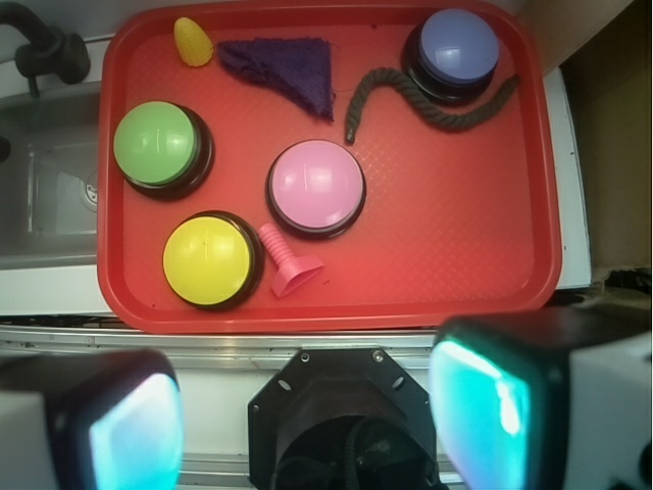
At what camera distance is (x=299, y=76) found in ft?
0.961

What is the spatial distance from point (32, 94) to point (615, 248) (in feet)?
1.900

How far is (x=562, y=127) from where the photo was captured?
318 millimetres

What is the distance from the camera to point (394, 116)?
0.308m

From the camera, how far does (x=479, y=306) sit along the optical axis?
29.4 cm

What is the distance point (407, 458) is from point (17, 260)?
0.363 metres

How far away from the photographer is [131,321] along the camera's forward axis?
11.04 inches

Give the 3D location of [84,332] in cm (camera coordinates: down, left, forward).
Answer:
(7.3, 20.1, 28.8)

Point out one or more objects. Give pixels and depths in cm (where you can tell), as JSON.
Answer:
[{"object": "yellow corn toy", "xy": [192, 42], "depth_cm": 28.9}, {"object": "purple button", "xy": [459, 46], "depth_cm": 27.4}, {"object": "pink button", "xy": [317, 188], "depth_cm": 27.6}, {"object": "green button", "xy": [158, 146], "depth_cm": 27.2}, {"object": "yellow button", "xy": [206, 260], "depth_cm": 26.4}, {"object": "green rope", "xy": [429, 102]}]

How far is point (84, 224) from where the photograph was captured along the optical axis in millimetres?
296

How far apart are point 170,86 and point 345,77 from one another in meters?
0.164

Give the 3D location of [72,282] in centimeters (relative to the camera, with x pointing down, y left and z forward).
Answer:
(2.9, 21.3, 29.1)

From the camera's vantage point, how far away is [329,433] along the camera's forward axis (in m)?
0.201

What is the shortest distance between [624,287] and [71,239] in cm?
51.5

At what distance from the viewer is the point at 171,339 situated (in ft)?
0.945
